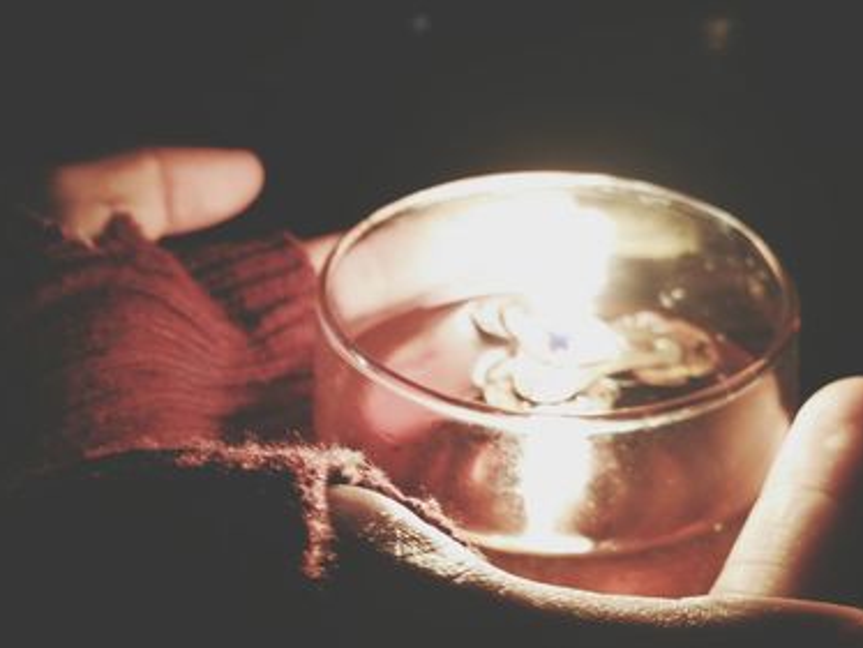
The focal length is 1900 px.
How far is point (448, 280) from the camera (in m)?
0.359
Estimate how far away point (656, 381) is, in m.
0.326
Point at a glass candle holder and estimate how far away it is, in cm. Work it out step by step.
Position in the image: (564, 370)
Opposite edges: (324, 282), (776, 448)
Size in pixels = sqrt((776 - 324)^2 + (448 - 282)^2) = 482 px
True size ≈ 8.3 cm
Depth = focal length * true size / size in pixels = 1900 * 8.3 / 482 = 32.7 cm
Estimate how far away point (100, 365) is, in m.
0.338
